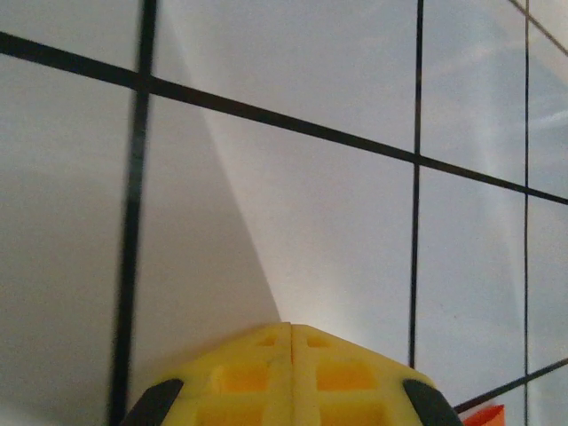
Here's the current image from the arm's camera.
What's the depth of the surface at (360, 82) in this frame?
117 mm
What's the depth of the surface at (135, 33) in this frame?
76 mm
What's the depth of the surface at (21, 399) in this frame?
63 mm
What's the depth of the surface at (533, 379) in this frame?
188 mm
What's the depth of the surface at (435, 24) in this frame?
143 mm
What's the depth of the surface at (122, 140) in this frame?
74 mm
